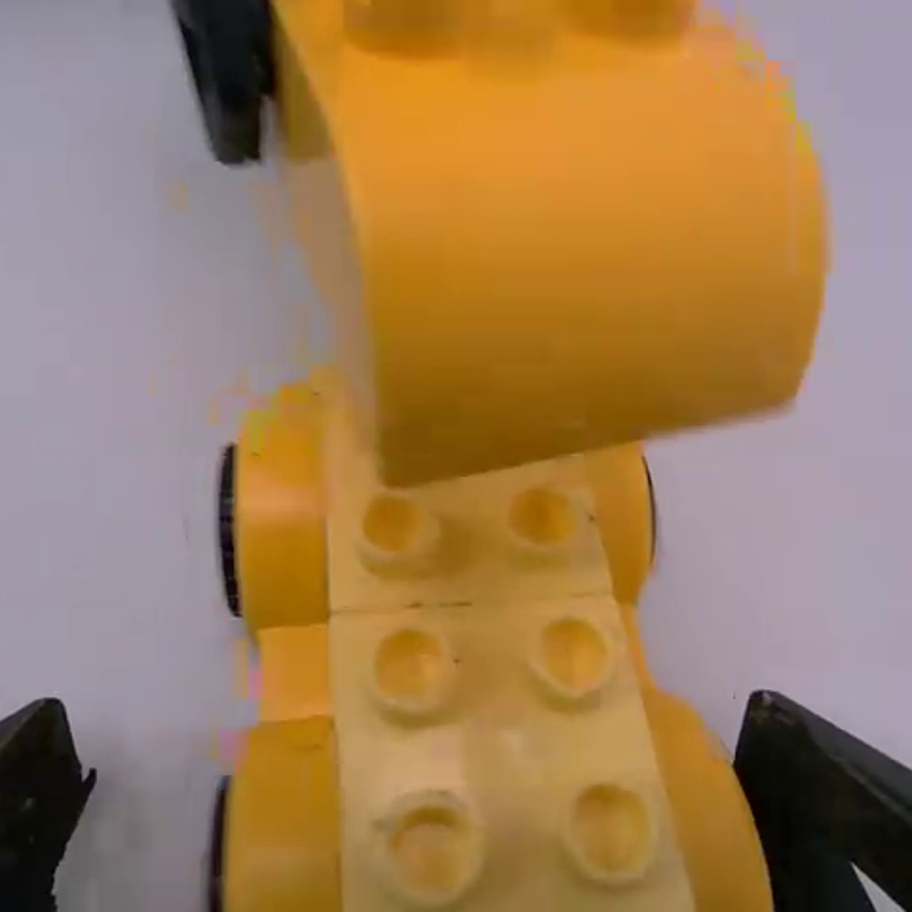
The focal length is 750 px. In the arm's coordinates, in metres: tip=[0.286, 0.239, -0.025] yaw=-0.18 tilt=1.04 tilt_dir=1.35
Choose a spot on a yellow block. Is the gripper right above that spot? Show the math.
Yellow block: at (500, 768)
Spot straight below the gripper: (408, 738)
Offset right in the image ~ 0.007 m
Offset up in the image ~ -0.009 m
Image right, in the arm's axes = (cos(yaw), sin(yaw)) = (cos(-0.18), sin(-0.18)) = (0.984, -0.179)
Image up, in the arm's axes = (-sin(yaw), cos(yaw)) = (0.179, 0.984)
Move = offset right * image right + offset up * image up = 0.007 * (0.984, -0.179) + (-0.009) * (0.179, 0.984) = (0.005, -0.010) m
Goal = tip + move = (0.286, 0.239) + (0.005, -0.010) = (0.291, 0.229) m
Length of the move = sqrt(0.005**2 + (-0.010)**2) = 0.011 m
Lined up (within 0.02 m)? 0.011 < 0.02, so yes
